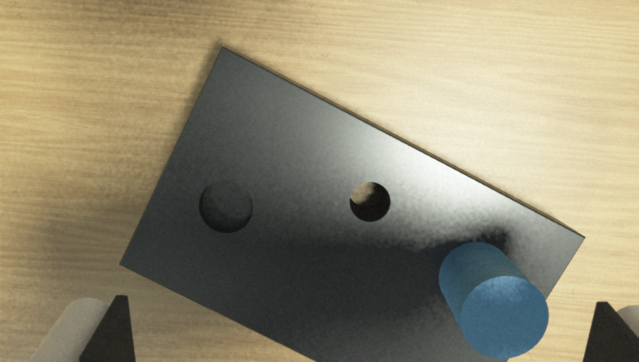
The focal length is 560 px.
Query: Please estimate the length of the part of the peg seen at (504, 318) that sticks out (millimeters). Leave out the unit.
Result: 27
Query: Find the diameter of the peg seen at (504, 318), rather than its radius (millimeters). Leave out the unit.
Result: 20
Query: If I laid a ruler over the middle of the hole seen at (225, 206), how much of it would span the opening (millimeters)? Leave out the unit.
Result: 15
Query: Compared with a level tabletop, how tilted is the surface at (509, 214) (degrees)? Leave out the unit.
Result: 0
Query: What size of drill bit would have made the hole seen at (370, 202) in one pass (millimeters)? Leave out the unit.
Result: 11
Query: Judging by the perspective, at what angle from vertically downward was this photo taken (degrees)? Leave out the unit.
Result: 10
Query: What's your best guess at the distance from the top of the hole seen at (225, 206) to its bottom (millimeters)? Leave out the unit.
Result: 4
